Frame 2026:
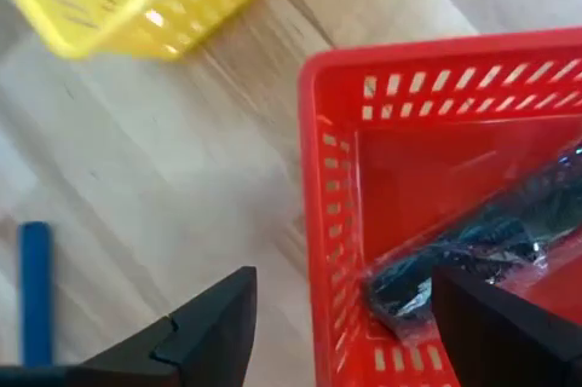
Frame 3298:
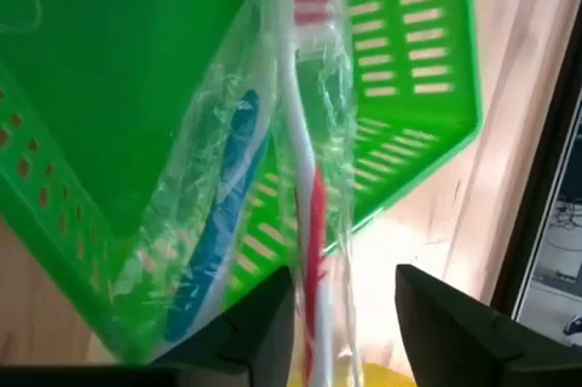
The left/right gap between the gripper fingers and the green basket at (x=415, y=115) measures 31 mm to the right.
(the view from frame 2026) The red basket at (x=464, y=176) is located 77 mm from the end effector's fingertips.
